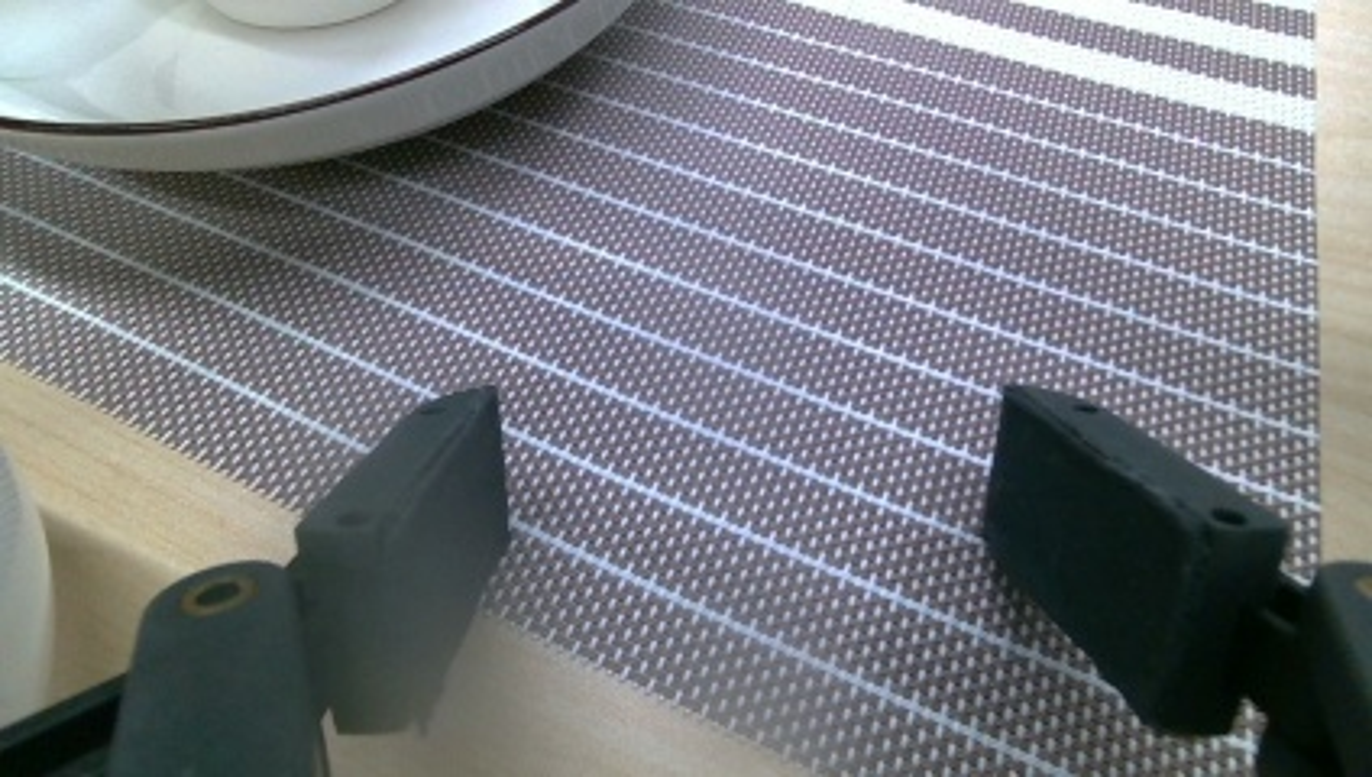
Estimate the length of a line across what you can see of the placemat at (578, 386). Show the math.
True span ≈ 21.0 cm
Endpoints: (63, 386), (1315, 386)
Span in the image = 1315 − 63 = 1252 px
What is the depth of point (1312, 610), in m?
0.057
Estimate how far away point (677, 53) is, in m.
0.161
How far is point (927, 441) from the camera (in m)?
0.112
